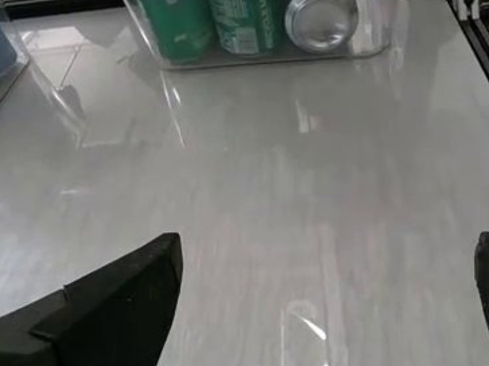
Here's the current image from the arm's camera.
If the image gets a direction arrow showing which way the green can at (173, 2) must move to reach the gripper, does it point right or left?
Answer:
right
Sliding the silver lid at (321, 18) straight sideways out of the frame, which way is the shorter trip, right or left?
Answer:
right
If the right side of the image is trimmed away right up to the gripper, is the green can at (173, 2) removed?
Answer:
no
